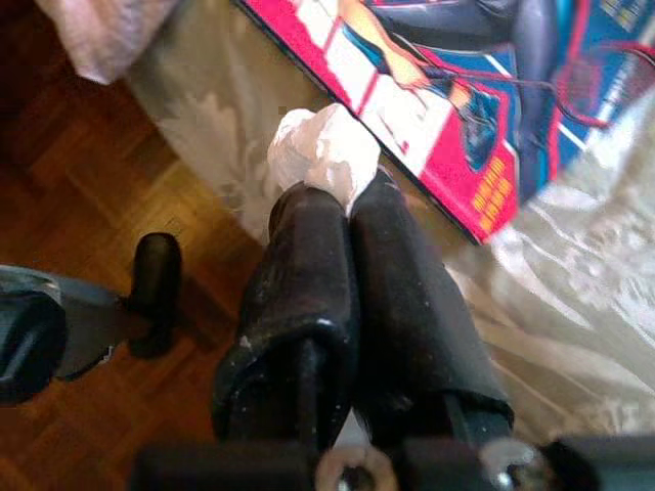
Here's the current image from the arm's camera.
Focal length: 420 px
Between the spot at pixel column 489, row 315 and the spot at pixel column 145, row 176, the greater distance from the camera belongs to the spot at pixel column 145, row 176.
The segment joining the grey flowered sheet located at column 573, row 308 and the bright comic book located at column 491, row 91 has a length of 0.13 m.
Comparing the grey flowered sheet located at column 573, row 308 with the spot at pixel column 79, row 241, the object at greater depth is the spot at pixel column 79, row 241.
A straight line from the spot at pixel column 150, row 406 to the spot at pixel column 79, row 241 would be 0.30 m long.
